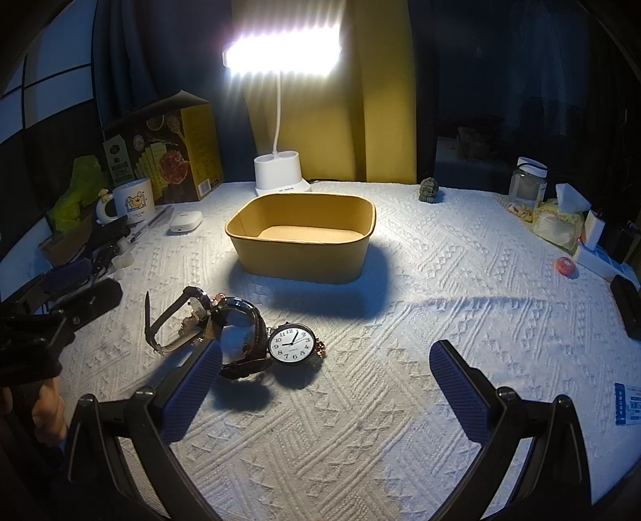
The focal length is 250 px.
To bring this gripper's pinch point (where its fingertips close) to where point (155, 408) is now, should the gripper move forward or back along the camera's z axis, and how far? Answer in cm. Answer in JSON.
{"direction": "back", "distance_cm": 7.5}

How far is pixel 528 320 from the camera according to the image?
0.189 metres

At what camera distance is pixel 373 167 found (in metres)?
0.475

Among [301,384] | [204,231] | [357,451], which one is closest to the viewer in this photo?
[357,451]

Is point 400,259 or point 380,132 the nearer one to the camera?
point 400,259

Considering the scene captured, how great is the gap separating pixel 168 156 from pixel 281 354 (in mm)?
482

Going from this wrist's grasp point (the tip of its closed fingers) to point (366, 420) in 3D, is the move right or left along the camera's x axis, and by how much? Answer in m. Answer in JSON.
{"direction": "right", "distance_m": 0.029}

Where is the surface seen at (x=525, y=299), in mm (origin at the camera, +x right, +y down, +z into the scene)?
(231, 36, 211)

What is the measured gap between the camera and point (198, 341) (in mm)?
201

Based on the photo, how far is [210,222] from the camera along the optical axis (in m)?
0.388

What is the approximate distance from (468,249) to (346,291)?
7.25 inches

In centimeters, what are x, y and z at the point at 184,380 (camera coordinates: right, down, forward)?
(-5.0, 4.0, 7.1)

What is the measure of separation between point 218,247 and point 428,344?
29.4cm

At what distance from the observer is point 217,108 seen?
0.446 meters

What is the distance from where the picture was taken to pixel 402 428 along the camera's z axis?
0.139m

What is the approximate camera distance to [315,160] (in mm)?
487

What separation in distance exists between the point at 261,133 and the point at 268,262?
0.394m

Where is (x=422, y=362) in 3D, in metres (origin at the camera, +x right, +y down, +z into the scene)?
(0.080, 0.077, 0.179)

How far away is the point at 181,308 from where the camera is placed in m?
0.238

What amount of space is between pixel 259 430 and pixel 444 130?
1.958 feet

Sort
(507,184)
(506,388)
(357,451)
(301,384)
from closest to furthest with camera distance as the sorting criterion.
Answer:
1. (506,388)
2. (357,451)
3. (301,384)
4. (507,184)

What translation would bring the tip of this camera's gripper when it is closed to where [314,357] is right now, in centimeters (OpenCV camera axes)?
(-1.0, 3.6, 6.3)

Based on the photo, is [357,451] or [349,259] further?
[349,259]

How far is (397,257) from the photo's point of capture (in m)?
0.287

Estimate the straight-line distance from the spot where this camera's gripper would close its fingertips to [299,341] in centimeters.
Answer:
6.8

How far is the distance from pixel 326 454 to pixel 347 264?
0.170m
